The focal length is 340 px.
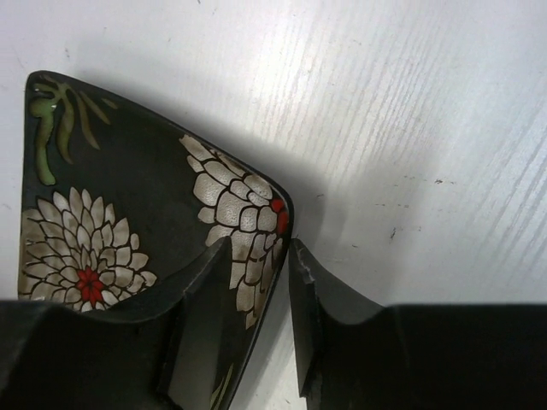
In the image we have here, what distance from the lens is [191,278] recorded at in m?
0.10

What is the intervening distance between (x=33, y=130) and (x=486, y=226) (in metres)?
0.26

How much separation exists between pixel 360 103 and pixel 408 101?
0.02 metres

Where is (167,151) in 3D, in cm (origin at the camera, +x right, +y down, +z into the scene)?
(-5.7, -3.1, 17.8)

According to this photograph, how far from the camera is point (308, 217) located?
6.43 inches

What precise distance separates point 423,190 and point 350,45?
67mm

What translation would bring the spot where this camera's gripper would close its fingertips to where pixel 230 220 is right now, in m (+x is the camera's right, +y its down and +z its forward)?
(-0.016, -0.011, 0.020)

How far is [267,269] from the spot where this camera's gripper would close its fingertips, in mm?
22

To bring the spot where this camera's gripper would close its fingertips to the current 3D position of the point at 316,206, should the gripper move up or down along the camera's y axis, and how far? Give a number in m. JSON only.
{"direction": "up", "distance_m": 0.018}

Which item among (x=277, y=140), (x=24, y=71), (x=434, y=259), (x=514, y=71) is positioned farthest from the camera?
(x=24, y=71)

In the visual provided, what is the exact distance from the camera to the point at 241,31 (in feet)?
0.53

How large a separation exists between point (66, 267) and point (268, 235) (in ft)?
0.56

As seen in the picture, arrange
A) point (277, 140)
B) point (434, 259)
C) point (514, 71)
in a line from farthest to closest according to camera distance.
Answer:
point (277, 140) → point (434, 259) → point (514, 71)

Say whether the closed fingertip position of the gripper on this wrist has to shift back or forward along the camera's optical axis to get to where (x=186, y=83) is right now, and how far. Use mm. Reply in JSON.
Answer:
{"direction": "forward", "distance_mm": 32}

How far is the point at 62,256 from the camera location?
0.786 feet

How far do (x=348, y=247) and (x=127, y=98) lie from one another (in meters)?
0.16

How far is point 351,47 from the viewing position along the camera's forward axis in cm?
13.9

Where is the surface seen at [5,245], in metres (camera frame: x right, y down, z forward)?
(-0.253, 0.034, 0.311)

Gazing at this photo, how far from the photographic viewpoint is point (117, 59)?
202 mm

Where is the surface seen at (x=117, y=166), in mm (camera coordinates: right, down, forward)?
(-95, -27, 202)

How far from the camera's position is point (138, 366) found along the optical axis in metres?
0.05

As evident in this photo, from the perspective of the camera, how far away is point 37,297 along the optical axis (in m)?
0.25

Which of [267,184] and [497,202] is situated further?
[267,184]

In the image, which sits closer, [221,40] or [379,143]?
[379,143]

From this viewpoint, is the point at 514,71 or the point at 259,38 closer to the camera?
the point at 514,71

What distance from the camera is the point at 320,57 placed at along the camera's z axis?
0.15 m

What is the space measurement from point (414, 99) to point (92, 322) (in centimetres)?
13.5
